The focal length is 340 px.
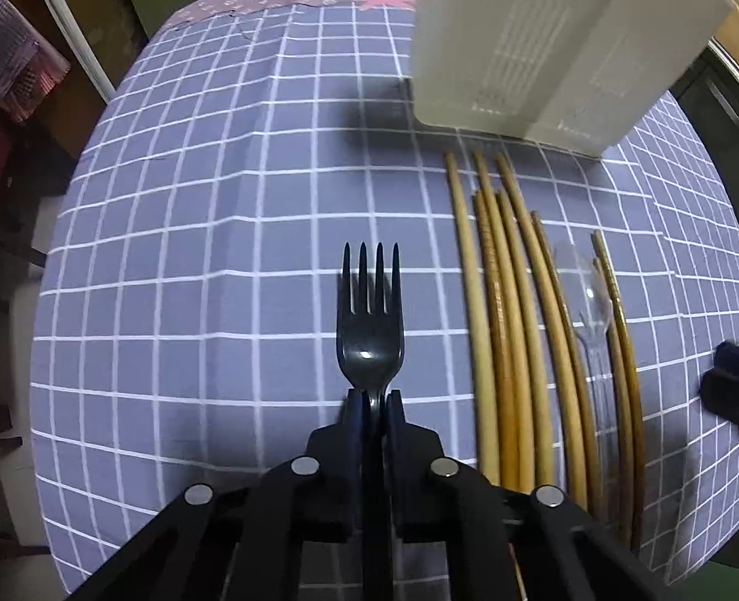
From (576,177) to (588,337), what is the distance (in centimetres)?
10.3

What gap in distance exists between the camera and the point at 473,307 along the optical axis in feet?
0.485

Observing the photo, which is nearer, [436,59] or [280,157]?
[436,59]

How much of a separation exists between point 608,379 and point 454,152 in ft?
0.493

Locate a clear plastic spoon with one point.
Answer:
[591,293]

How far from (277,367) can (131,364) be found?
3.06 inches

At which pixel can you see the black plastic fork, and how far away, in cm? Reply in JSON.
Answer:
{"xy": [373, 332], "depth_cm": 13.4}

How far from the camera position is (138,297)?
145 mm

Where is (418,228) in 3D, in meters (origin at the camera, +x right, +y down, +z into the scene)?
(0.023, -0.035, 0.161)

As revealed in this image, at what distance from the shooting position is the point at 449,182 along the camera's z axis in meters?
0.169

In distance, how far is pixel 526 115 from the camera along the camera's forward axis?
0.149 m

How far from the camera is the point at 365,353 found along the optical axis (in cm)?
12.8

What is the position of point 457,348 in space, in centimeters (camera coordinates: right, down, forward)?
(3.9, 2.1, 14.6)

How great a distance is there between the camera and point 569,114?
5.49 inches

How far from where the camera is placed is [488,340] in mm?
144

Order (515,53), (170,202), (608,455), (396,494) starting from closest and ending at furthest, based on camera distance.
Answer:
1. (396,494)
2. (515,53)
3. (608,455)
4. (170,202)

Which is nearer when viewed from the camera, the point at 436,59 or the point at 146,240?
the point at 436,59

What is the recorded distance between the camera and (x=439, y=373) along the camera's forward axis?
142 millimetres

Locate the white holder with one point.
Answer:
(552, 50)

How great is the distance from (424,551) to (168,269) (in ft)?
0.594
